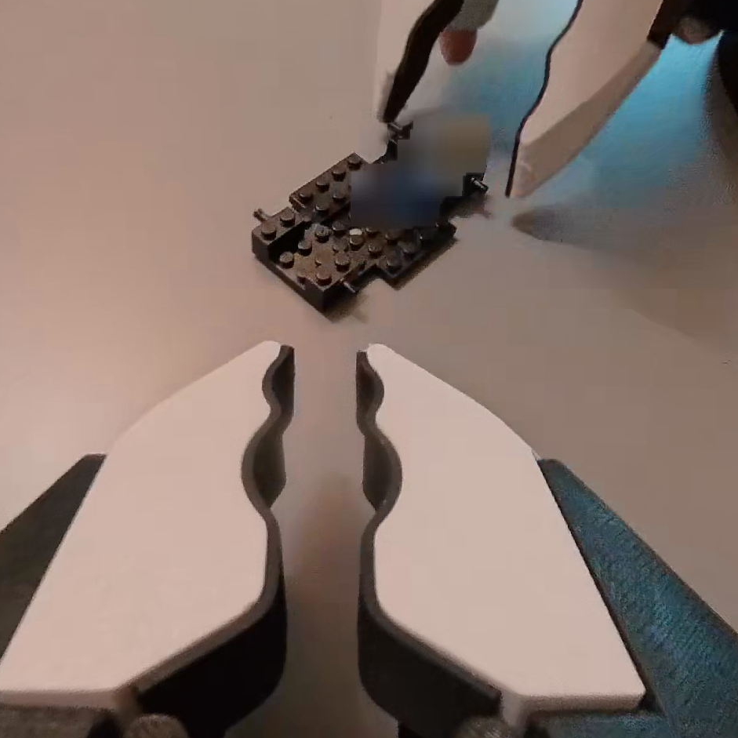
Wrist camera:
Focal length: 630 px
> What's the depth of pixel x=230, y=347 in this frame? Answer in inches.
About 7.4 in.
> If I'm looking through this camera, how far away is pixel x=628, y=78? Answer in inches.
About 7.4 in.
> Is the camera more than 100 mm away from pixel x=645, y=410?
Yep.
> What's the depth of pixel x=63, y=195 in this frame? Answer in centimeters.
About 20.9 cm.
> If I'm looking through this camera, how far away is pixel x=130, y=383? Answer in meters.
About 0.177 m.
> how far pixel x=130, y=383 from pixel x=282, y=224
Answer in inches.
About 2.7 in.
